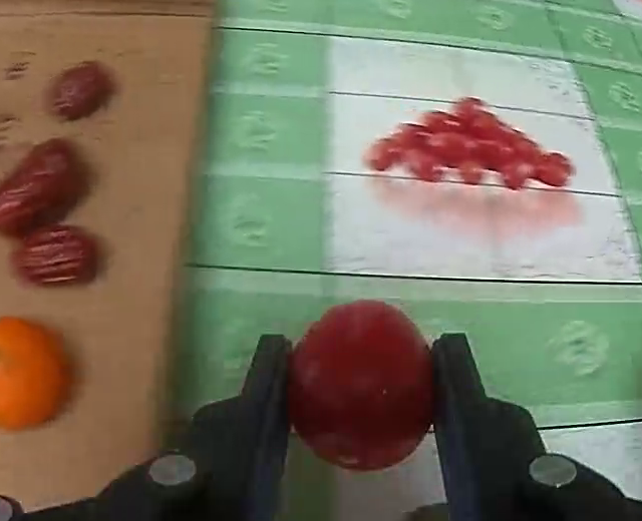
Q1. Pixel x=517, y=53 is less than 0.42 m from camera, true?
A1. Yes.

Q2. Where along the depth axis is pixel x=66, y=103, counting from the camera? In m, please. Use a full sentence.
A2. The z-distance from the camera to pixel x=66, y=103 is 0.240 m.

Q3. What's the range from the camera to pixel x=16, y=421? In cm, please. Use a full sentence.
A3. From the viewpoint of this photo, pixel x=16, y=421 is 16.4 cm away.

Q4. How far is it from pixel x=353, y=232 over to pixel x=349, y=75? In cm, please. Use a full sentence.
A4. A straight line from pixel x=353, y=232 to pixel x=349, y=75 would be 9.1 cm long.

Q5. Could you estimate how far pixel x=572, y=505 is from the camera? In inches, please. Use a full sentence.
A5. In this image, the depth of pixel x=572, y=505 is roughly 2.8 in.

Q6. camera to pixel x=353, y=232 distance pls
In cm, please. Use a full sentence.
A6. Along the camera's viewing axis, pixel x=353, y=232 is 23.5 cm out.

